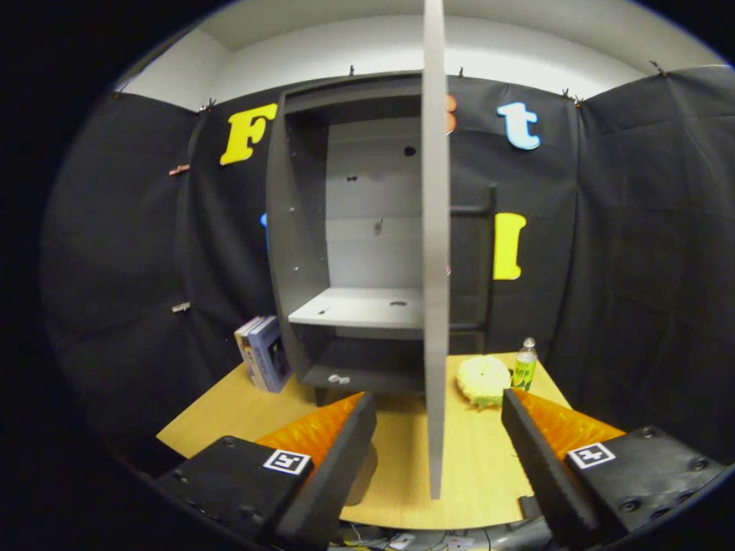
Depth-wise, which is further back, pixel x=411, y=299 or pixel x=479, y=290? pixel x=479, y=290
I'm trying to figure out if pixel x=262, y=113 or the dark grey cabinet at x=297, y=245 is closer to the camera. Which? dark grey cabinet at x=297, y=245
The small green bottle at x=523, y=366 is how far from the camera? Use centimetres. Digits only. 64.0
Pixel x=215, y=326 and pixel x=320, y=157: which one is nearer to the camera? pixel x=320, y=157
